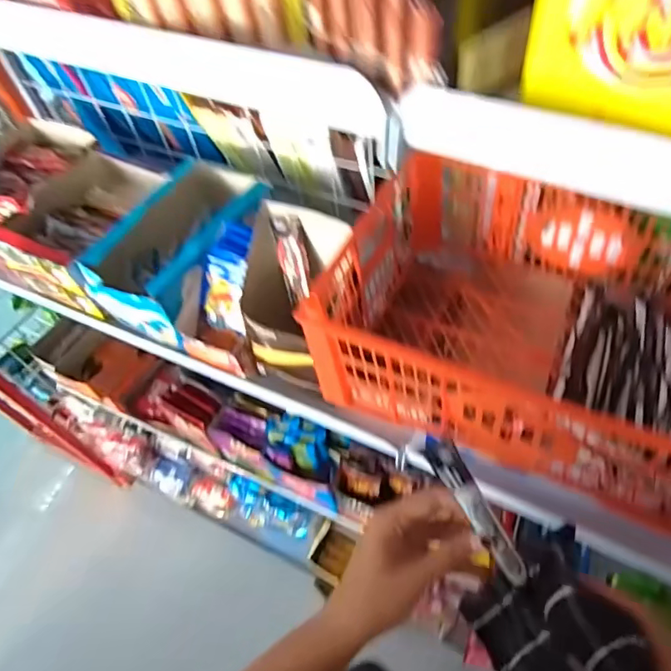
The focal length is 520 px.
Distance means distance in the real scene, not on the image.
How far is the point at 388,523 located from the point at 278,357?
31.1 centimetres

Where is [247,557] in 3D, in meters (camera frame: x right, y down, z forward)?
(-0.268, 0.686, 1.550)

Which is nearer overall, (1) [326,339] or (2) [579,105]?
(2) [579,105]

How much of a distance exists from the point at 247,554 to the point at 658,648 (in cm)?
143.0

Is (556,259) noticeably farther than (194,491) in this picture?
No

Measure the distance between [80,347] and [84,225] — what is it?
436mm

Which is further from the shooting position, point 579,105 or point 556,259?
point 556,259

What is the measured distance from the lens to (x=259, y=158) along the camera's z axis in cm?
78.5

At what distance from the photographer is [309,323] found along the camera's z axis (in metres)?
0.467

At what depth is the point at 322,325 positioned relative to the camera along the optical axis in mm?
466

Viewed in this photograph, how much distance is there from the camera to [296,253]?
0.583 meters

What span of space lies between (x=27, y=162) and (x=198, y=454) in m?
0.658

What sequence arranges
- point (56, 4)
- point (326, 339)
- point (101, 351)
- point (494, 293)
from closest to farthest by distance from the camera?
point (56, 4), point (326, 339), point (494, 293), point (101, 351)

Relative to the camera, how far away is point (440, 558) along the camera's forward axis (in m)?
0.316

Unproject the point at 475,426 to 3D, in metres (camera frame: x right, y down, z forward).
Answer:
(0.134, 0.088, 0.476)

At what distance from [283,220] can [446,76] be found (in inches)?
13.22

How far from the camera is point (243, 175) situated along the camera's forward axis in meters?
0.820

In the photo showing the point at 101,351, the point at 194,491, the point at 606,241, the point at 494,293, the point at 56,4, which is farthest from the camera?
the point at 194,491

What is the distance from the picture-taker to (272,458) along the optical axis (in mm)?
847

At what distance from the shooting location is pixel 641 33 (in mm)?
206

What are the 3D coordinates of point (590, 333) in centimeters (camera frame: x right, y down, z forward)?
(27.7, -0.1, 53.9)

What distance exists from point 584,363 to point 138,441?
1.052m

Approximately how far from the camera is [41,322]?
122.6cm
